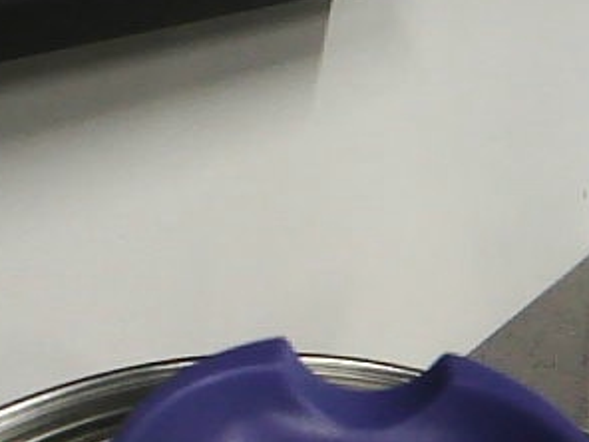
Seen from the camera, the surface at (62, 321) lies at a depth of 40.8 centimeters.
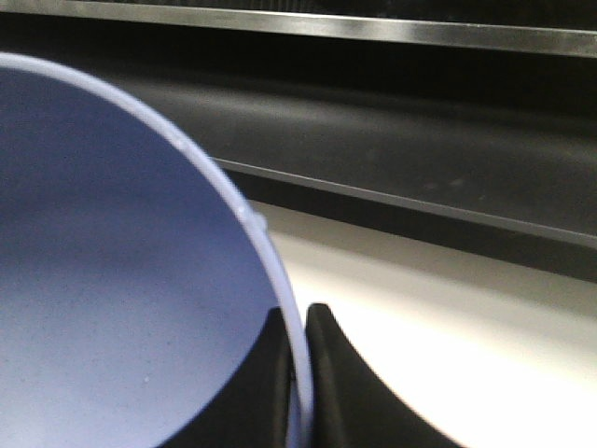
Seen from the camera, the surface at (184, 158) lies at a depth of 12.1 centimeters.
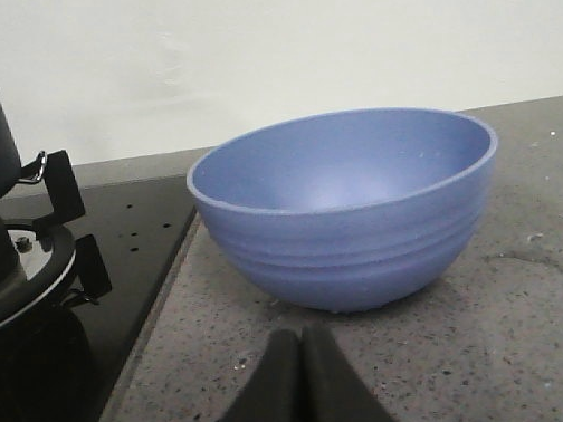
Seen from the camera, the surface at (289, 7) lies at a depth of 54.1 centimeters.
